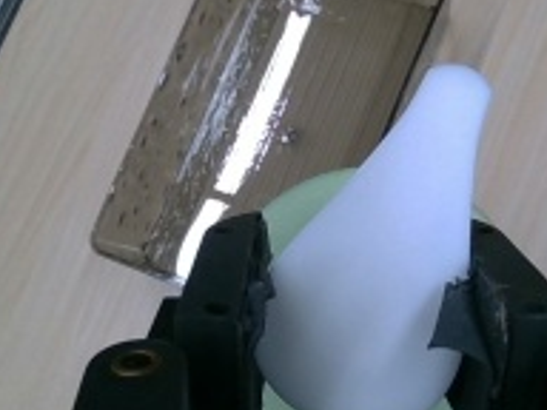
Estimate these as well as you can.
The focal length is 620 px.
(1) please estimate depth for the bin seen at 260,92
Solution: 477 mm
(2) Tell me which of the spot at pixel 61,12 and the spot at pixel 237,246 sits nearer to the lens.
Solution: The spot at pixel 237,246
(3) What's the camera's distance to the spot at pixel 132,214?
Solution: 439 mm
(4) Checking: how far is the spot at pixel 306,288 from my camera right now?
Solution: 103 mm
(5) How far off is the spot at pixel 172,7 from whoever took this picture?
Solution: 509 mm
